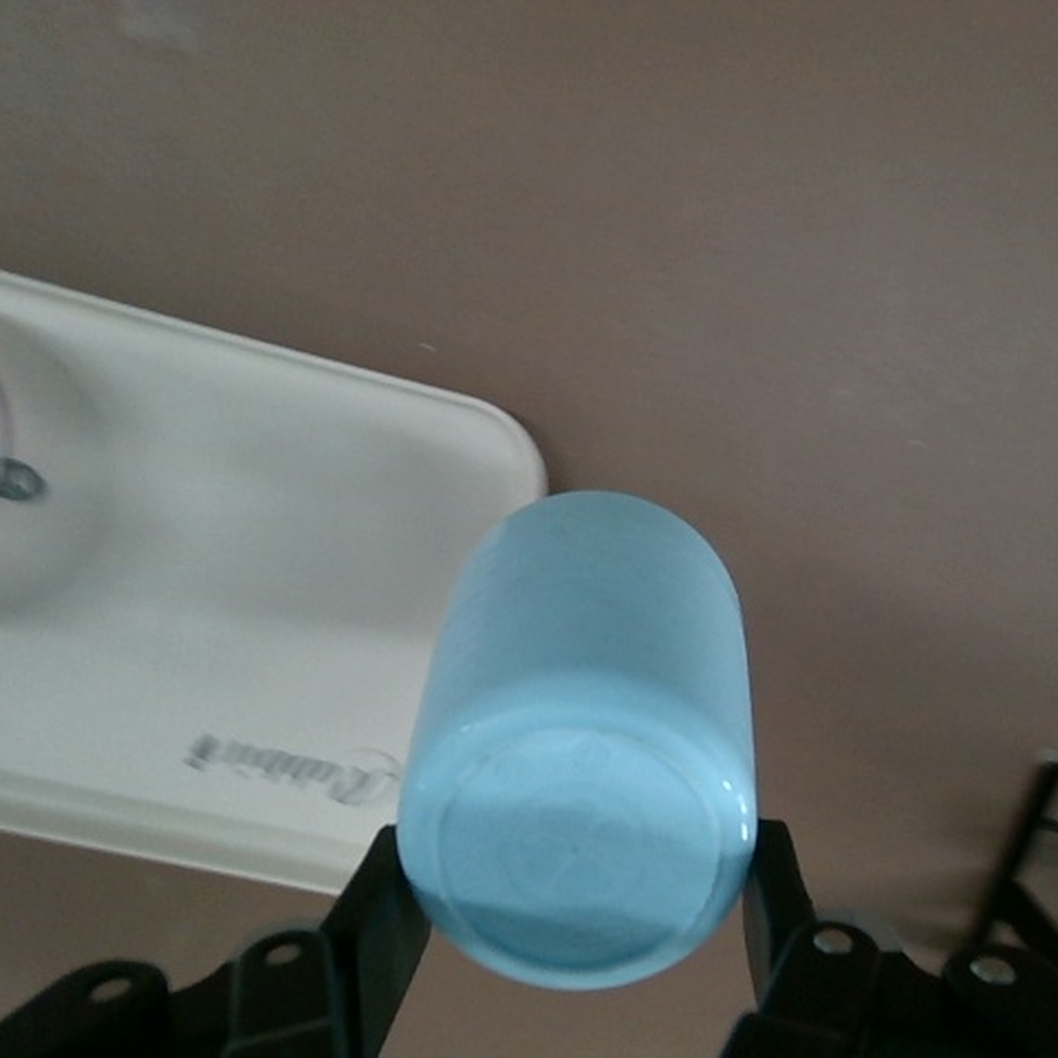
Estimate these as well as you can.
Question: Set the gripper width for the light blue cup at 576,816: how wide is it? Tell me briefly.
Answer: The true width of the light blue cup at 576,816 is 5.5 cm.

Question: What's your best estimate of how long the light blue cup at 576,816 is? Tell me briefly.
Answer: A ruler laid along the light blue cup at 576,816 would read about 10.2 cm.

